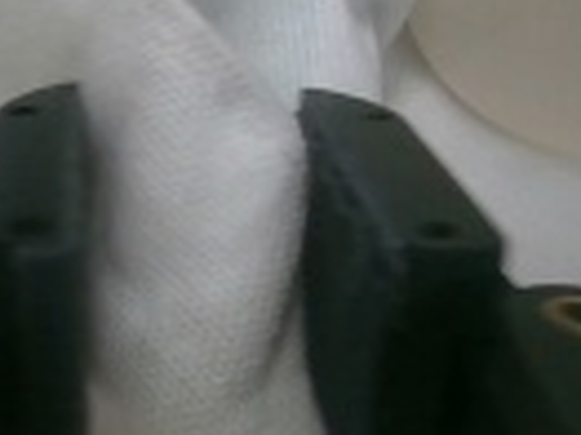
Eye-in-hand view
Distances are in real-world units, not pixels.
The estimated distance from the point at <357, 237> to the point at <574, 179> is 3.3 inches.
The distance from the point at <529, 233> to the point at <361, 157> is 2.7 inches.
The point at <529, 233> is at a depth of 6.3 inches.
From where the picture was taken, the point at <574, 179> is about 6.6 inches away.
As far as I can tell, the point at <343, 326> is 3.7 inches from the camera.
